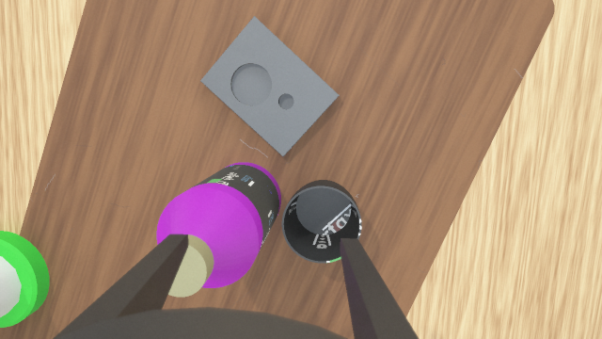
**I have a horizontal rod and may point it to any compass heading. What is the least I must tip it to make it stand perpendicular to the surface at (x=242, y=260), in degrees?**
32

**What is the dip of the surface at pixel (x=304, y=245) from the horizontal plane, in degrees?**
86

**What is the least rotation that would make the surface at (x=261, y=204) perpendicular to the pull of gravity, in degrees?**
90

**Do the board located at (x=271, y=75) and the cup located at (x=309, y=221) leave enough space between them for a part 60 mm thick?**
no

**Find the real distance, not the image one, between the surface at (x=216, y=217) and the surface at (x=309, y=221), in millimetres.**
140

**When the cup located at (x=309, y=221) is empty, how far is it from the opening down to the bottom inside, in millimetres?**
51

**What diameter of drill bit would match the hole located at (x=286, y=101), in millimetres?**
13

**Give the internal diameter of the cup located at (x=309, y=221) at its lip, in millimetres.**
58

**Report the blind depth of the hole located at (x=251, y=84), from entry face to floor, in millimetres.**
5

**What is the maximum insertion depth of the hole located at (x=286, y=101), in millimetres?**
6

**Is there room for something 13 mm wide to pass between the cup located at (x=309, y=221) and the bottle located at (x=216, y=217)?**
no

